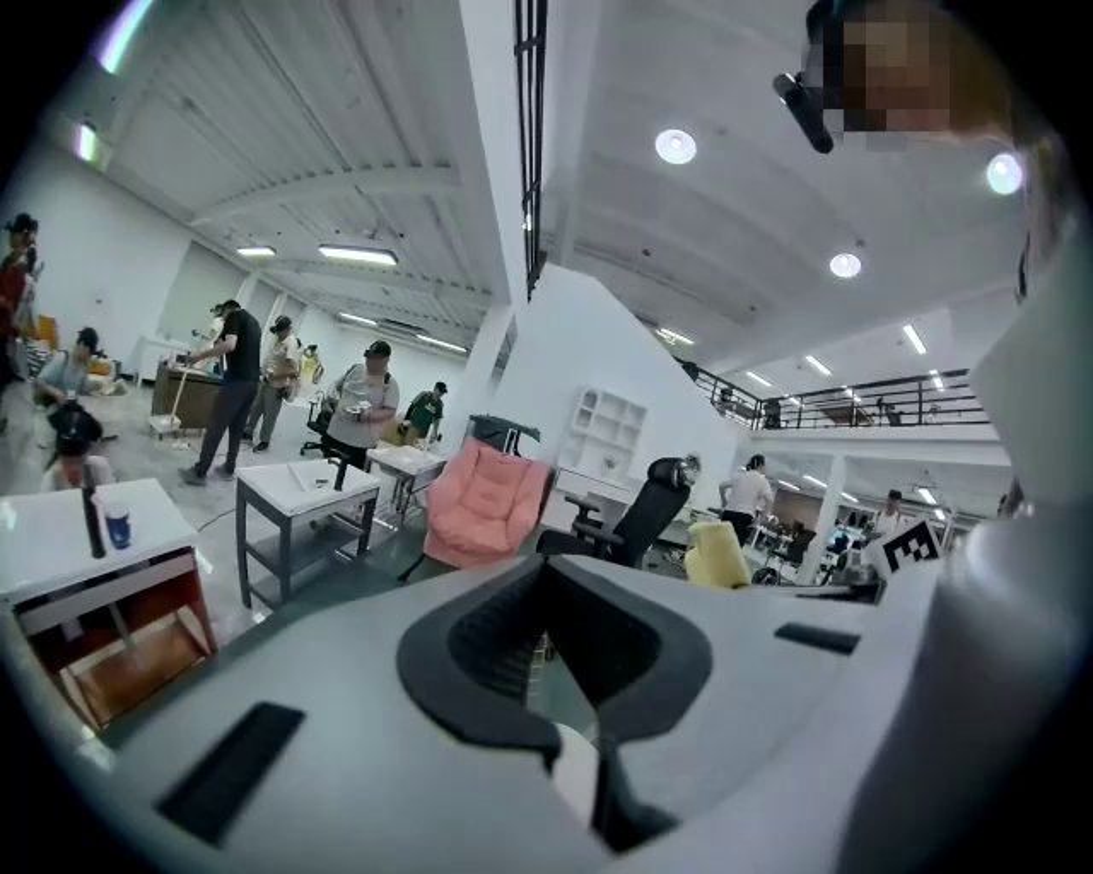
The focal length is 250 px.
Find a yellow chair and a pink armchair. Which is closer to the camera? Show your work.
Yellow chair: at (718, 557), depth ≈ 19.3 cm
Pink armchair: at (482, 501), depth ≈ 166.2 cm
Compare the depths: 19.3 < 166.2
Answer: yellow chair
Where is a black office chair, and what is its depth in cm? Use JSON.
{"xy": [642, 511], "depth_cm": 138.7}
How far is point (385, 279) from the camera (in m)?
2.966
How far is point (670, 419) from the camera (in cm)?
363.2
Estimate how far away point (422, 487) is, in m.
2.077
